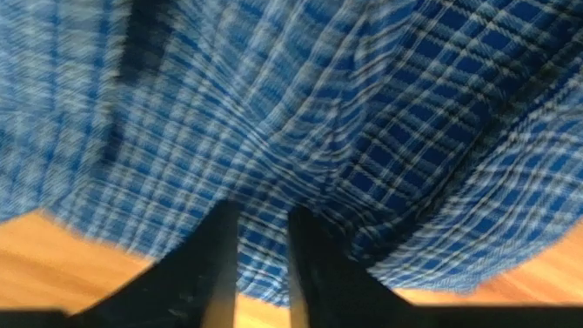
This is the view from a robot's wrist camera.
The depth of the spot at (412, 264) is 13 cm.
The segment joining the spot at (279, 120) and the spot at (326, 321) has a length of 6 cm.
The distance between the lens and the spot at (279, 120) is 12 cm.
